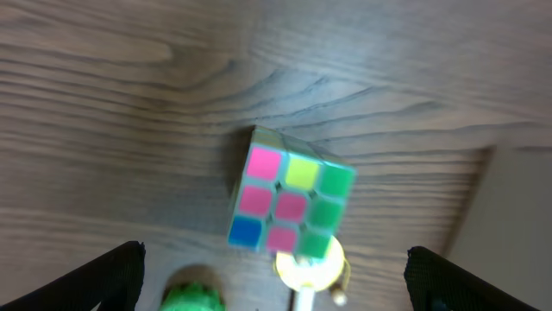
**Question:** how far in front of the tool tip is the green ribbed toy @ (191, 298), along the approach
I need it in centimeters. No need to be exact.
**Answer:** 6cm

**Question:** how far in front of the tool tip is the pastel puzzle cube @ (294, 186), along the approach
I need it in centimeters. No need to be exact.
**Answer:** 5cm

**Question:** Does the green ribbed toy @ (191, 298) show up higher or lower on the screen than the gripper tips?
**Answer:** lower

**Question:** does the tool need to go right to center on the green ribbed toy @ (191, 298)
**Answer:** nope

